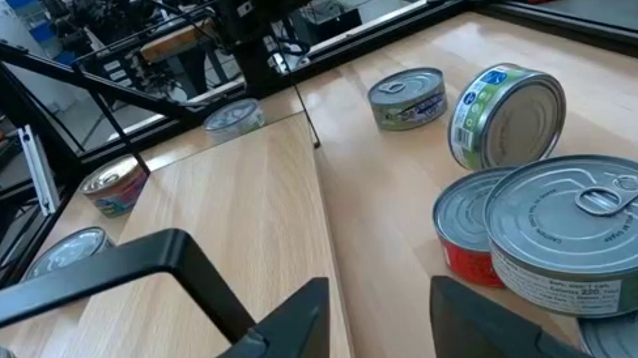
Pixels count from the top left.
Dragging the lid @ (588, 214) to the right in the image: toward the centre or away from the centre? away from the centre
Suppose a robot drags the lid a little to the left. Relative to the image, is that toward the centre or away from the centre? toward the centre
